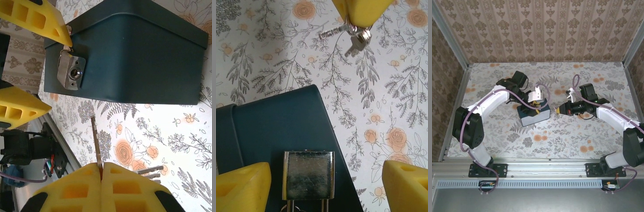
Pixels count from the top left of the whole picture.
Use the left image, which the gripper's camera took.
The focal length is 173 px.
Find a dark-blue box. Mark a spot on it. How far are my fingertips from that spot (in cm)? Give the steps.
Where the fingertips would meet: at (100, 171), depth ~ 9.3 cm
Dark-blue box: at (132, 53), depth ~ 12.1 cm
Forward = object depth - fingertip depth = 12.1 - 9.3 = 2.8 cm
Right of the fingertips ~ 2.3 cm
Down from the fingertips ~ -7.3 cm
Distance = sqrt(forward**2 + right**2 + down**2) = sqrt(2.8**2 + 2.3**2 + (-7.3)**2) = 8.1 cm
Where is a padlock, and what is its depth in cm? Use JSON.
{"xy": [71, 73], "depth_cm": 14.9}
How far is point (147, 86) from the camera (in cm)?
13.3
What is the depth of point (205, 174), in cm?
18.3
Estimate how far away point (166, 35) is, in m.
0.139
